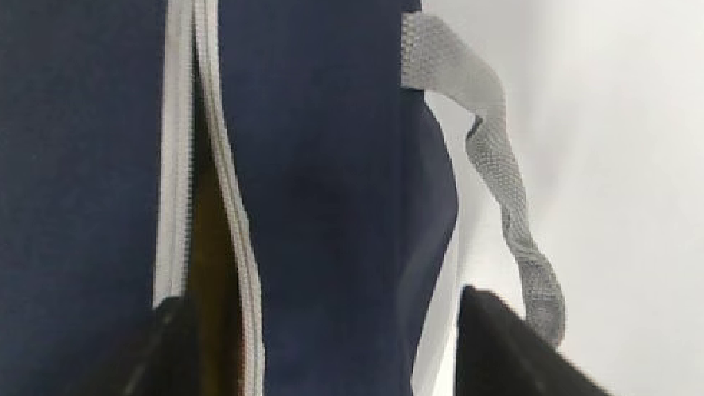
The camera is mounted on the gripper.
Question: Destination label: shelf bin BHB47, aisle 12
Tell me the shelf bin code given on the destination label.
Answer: The shelf bin code is BHB47.

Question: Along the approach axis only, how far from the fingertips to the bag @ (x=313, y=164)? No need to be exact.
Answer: 4 cm

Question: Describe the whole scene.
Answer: A dark blue fabric bag fills the left and middle of the view, with its light-coloured zipper open toward the bottom to show a dim, brownish interior. A grey woven strap hangs off its right side over a plain white surface. Two blurry dark shapes, likely gripper fingers, poke in at the bottom edge.

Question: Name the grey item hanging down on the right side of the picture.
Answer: A woven fabric strap

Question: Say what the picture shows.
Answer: A close view of a navy blue fabric bag with a partly open pale zipper and a grey strap, on a white surface.

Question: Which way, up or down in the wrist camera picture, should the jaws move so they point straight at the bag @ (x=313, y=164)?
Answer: Up

